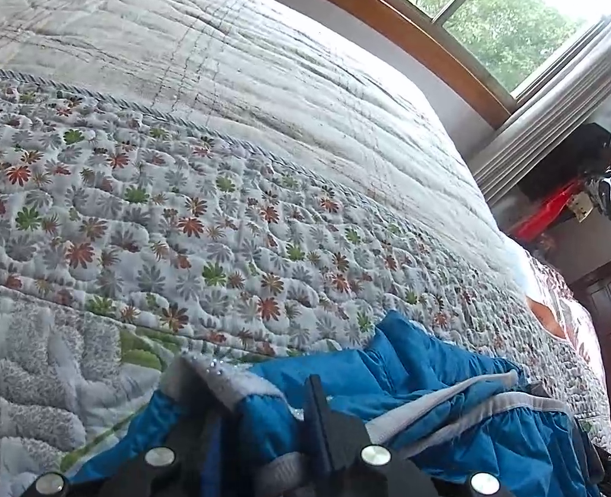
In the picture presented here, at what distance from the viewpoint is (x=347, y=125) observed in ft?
1.29

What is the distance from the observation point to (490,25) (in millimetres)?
1412

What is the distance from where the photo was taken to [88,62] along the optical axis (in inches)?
8.89

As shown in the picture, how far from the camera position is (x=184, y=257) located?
17.3 cm

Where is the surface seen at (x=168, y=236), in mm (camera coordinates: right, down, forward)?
(-68, -7, 174)

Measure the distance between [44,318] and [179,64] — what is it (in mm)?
262

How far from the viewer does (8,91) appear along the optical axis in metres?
0.17

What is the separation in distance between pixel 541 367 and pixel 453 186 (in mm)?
277

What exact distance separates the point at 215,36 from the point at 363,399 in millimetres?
412

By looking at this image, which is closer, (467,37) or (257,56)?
(257,56)

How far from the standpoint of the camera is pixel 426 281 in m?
0.28

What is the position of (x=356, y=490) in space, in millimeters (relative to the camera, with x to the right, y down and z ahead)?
(13, 54, 69)

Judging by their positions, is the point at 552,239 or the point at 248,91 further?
the point at 552,239

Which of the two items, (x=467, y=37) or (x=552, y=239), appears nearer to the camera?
(x=467, y=37)

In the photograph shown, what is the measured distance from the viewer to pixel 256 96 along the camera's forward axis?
0.32m

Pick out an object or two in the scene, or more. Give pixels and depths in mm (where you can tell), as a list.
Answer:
- blue puffy jacket (442, 374): 213 mm
- coat rack (585, 172)
- quilted bed (145, 208): 175 mm

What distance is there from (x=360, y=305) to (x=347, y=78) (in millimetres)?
420

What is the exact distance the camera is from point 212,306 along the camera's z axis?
16.6 cm
